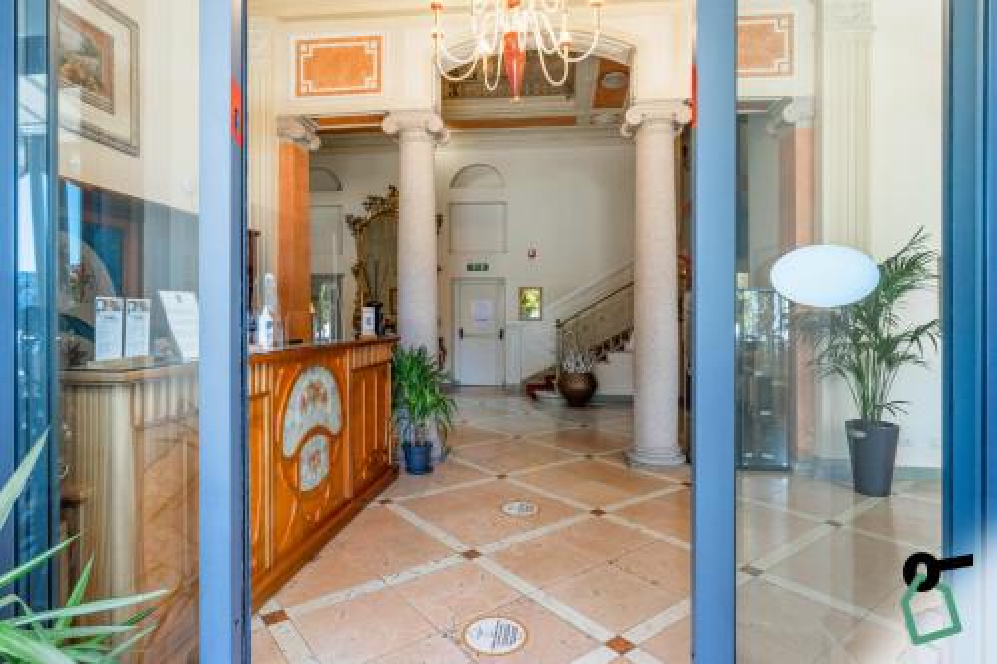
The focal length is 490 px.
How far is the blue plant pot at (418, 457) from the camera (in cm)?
424.2
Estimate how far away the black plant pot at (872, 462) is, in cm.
119.5
